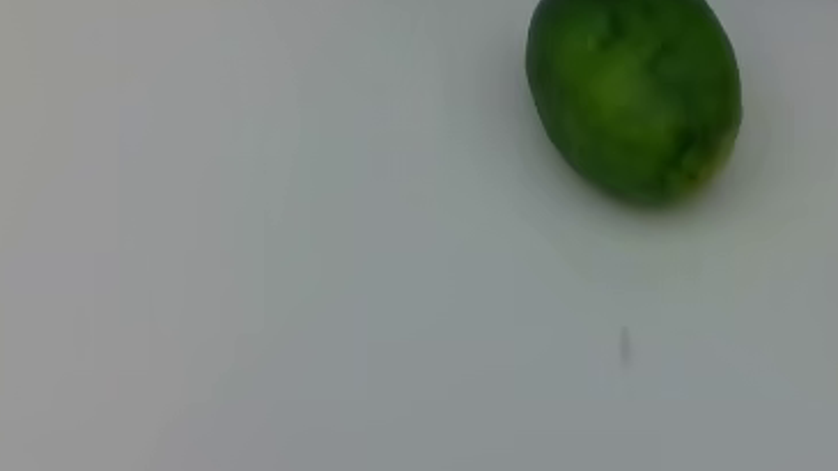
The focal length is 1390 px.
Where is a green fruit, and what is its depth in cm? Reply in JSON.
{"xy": [630, 53], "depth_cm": 42.1}
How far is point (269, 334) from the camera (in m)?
0.422
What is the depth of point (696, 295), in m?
0.432
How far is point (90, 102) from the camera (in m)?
0.476
